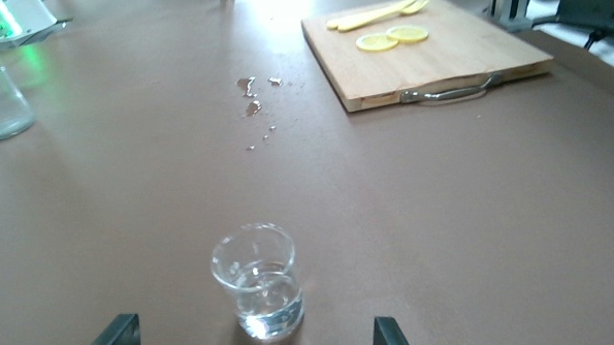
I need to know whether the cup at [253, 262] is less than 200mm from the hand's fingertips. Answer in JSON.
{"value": true}
